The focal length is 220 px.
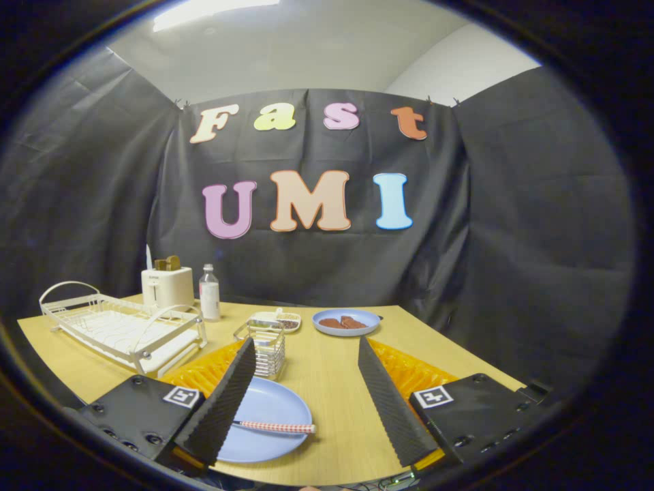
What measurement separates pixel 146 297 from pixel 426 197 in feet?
4.00

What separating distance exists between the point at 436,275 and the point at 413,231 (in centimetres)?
26.2

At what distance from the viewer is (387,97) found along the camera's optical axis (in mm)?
1024

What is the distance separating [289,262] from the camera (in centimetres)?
101.1

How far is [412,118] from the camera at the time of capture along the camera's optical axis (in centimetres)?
101.0

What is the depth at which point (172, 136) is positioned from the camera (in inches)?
37.27

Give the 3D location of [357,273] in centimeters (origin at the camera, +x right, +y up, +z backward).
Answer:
(14.1, -14.6, -99.7)

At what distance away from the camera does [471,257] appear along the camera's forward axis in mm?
912

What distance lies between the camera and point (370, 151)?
101.2 centimetres

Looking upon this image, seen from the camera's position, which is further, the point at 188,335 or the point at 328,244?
the point at 328,244

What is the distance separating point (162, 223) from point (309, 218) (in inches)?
30.99

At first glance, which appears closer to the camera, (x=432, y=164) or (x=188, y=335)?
(x=188, y=335)

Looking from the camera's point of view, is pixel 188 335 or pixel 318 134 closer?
pixel 188 335

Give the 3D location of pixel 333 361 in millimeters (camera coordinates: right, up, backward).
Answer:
(17, -288, -426)

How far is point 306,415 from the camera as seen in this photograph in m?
0.21

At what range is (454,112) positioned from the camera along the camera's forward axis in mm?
944

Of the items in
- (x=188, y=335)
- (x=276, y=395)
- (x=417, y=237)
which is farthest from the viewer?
(x=417, y=237)

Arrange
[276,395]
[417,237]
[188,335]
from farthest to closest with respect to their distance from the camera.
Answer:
[417,237], [188,335], [276,395]

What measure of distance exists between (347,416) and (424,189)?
1.06 metres

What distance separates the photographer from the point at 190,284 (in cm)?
71.6

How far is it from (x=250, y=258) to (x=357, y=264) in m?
0.50

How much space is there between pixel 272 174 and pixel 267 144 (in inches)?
8.43

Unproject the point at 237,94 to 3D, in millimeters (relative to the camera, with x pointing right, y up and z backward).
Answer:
(-556, 1136, -1031)
